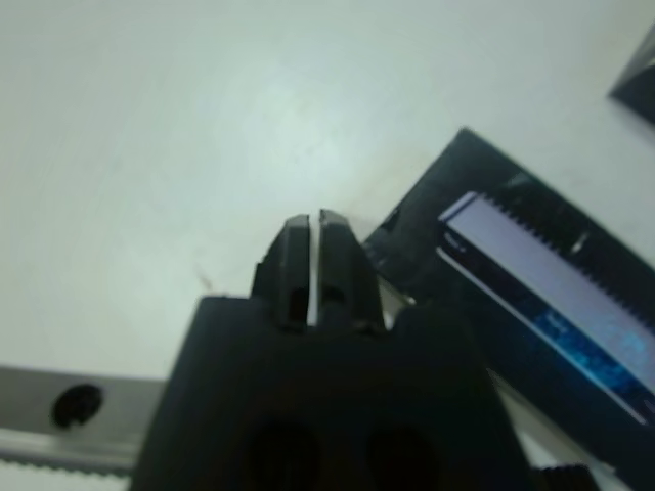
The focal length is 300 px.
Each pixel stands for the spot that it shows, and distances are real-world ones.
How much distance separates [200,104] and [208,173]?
0.035 metres

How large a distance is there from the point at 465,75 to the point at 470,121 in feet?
0.069

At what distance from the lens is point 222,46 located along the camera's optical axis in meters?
0.145

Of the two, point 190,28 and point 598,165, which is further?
point 190,28

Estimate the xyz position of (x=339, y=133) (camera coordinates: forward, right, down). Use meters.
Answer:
(0.131, 0.012, -0.050)

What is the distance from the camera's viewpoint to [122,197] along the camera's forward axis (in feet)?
0.468

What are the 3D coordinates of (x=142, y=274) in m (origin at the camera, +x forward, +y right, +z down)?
(0.136, -0.077, 0.012)

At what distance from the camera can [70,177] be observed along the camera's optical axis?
5.84 inches

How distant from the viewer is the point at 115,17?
157 mm

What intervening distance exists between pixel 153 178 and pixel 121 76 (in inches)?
2.35

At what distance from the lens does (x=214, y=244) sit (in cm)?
13.3

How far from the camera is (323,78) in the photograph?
0.445 feet

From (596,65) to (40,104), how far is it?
0.266 metres

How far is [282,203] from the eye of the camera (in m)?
0.131

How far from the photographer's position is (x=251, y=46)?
143 millimetres

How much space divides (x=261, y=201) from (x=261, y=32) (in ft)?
0.272

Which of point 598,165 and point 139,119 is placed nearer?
point 598,165

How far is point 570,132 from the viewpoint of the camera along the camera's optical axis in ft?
0.389

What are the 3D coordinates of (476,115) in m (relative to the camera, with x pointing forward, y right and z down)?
(0.125, 0.068, -0.055)

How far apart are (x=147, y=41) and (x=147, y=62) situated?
0.041 feet
